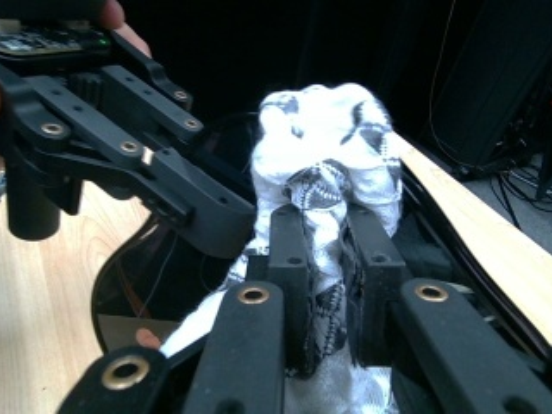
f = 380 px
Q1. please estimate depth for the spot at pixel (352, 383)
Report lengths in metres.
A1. About 0.085 metres.

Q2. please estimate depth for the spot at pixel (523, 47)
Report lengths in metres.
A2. About 1.240 metres.

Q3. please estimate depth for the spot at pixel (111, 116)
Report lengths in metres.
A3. About 0.172 metres.

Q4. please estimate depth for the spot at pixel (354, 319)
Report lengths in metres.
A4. About 0.081 metres.

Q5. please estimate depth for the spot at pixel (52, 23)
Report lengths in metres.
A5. About 0.168 metres.

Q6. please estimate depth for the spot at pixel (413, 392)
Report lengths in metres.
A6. About 0.063 metres.

